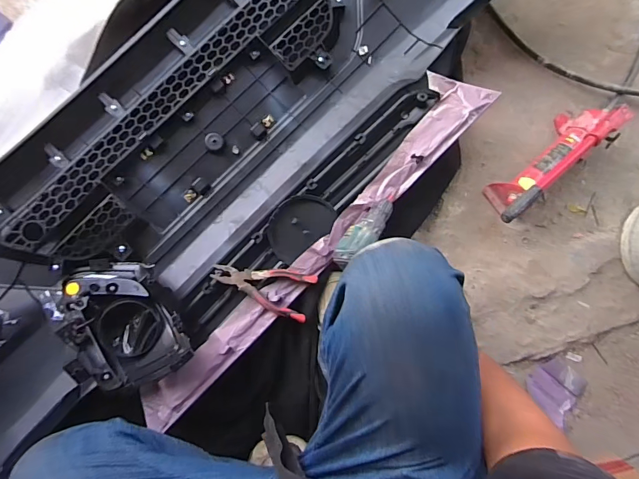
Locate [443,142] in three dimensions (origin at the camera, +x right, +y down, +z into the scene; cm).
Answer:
(24.0, -18.9, 75.8)

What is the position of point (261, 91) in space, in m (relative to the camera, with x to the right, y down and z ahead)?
(-0.118, -0.302, 0.797)

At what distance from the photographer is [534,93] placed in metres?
0.883

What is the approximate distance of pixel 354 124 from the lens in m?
0.774

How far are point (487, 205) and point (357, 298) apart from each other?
0.620 meters

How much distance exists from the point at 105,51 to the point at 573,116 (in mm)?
1002

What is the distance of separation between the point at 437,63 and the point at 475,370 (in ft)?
1.979

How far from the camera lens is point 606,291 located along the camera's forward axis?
912 mm

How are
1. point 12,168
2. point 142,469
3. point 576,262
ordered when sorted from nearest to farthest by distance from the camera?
point 142,469 < point 12,168 < point 576,262

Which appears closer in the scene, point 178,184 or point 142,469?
point 142,469

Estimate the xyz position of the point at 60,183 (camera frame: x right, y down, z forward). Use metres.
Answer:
(-0.475, -0.103, 0.717)

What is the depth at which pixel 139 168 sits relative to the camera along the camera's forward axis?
0.759 metres

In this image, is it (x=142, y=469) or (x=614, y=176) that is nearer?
(x=142, y=469)

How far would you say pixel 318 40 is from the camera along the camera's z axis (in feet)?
2.526

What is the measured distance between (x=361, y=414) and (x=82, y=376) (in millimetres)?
482

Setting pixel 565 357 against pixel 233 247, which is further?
pixel 565 357

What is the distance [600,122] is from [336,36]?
57.9 centimetres

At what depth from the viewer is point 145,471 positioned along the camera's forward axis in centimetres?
53.7

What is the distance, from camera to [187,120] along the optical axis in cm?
76.5

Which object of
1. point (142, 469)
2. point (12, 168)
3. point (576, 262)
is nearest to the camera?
point (142, 469)

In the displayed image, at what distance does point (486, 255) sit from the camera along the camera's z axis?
872 mm

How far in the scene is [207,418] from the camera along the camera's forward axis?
772mm

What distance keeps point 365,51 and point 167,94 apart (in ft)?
1.322
